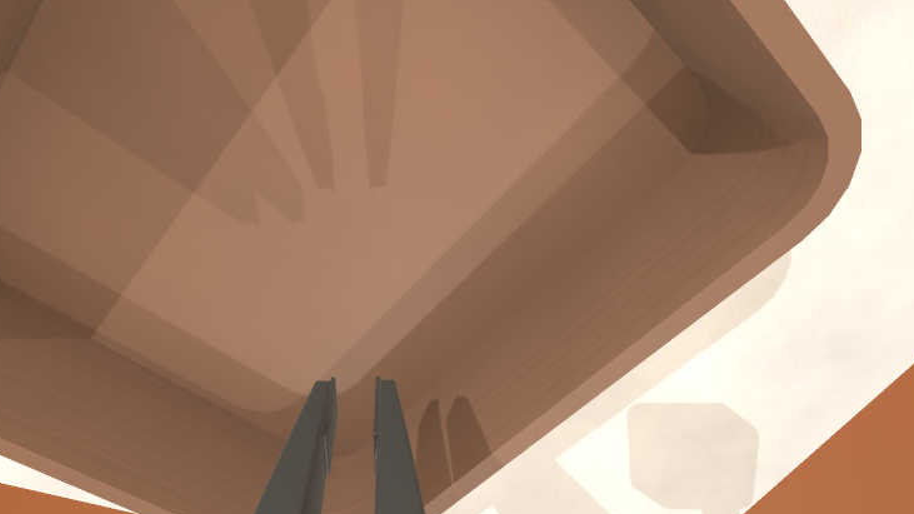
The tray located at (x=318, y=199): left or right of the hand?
left
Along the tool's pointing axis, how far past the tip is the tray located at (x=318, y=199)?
around 48mm
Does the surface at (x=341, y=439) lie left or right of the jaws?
left
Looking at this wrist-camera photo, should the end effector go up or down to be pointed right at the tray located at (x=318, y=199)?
up
